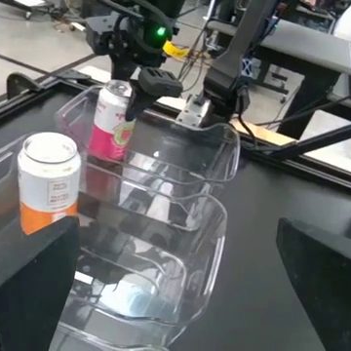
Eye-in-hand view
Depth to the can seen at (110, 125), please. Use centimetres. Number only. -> 49.1
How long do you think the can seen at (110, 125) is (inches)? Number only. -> 5.2
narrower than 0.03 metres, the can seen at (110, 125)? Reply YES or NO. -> NO
